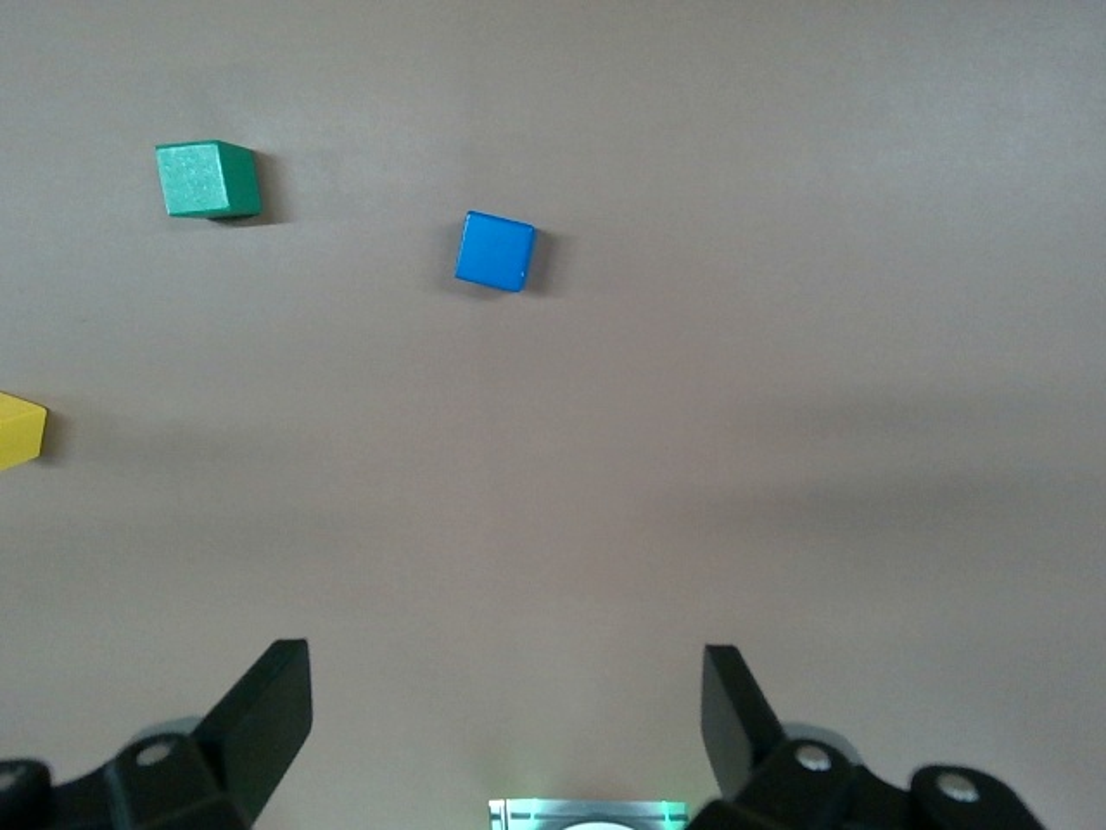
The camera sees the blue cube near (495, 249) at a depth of 0.487 meters.
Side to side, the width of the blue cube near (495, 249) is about 0.055 meters.
